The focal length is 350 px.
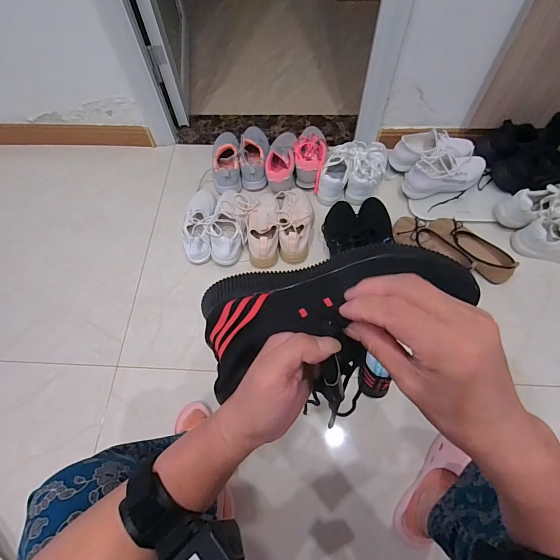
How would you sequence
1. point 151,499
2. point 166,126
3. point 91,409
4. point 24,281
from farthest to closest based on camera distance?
point 166,126 → point 24,281 → point 91,409 → point 151,499

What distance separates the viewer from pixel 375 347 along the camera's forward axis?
242 millimetres

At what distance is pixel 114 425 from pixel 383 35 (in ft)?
3.720

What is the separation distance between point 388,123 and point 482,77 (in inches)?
10.16

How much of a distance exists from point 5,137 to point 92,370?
1253mm

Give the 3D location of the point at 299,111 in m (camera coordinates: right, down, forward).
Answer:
(0.070, -0.612, 1.259)

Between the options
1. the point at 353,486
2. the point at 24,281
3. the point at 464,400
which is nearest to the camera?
the point at 464,400

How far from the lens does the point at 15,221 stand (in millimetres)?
1094

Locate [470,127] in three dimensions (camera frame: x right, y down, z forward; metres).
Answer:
(0.563, -0.451, 1.021)

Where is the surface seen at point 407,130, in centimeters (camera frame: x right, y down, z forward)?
(40.1, -46.9, 108.7)

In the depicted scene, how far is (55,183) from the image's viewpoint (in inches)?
44.22

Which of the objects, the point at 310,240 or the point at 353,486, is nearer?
the point at 353,486

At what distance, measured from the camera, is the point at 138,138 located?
1.338 m

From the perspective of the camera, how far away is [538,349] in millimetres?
851

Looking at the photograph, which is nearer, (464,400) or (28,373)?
(464,400)

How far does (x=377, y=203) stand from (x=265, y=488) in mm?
780

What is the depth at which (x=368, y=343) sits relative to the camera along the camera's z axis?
9.66 inches

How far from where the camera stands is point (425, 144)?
3.483 feet

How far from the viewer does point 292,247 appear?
3.019ft

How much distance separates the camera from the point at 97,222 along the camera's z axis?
3.567 ft

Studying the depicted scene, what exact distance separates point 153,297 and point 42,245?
437mm

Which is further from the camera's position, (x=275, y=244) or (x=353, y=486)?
(x=275, y=244)

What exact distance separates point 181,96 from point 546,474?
1309mm
